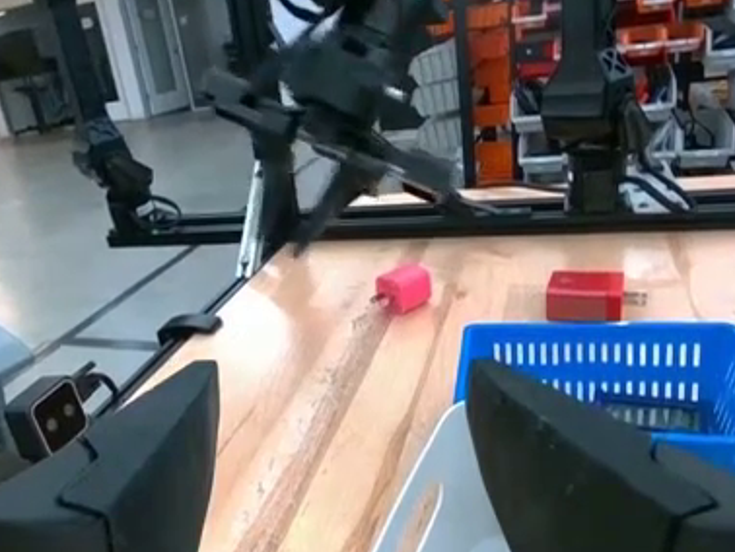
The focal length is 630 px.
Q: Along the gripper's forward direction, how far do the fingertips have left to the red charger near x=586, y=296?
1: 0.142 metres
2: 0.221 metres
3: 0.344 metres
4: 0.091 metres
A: 3
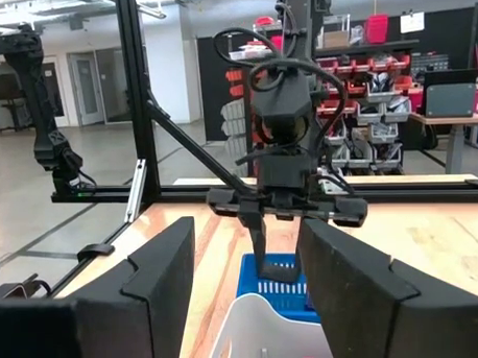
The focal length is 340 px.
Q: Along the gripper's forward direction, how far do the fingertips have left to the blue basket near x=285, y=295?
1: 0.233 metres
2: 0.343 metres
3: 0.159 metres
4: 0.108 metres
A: 1
